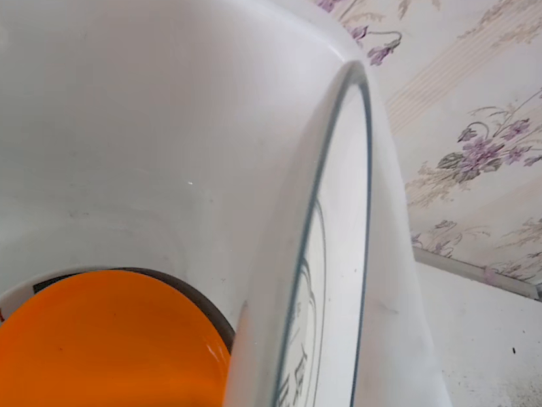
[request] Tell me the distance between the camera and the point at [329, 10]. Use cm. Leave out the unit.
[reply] 28.7
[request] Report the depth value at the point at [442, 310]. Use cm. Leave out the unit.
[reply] 51.7
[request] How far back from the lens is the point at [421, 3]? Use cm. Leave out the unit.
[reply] 29.5
